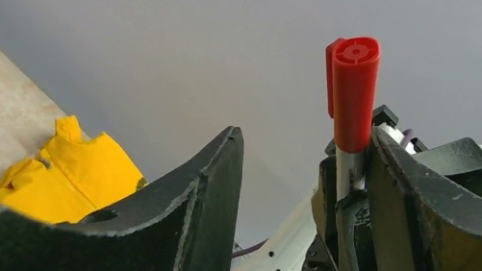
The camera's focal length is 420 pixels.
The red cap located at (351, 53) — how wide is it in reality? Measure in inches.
Looks like 0.5 inches.
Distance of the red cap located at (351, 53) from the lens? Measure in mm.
The depth is 101 millimeters.
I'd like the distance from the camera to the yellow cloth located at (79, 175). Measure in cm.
About 56.4 centimeters.
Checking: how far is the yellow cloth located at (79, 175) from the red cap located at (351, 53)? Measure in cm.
About 57.7 centimeters, straight-line.
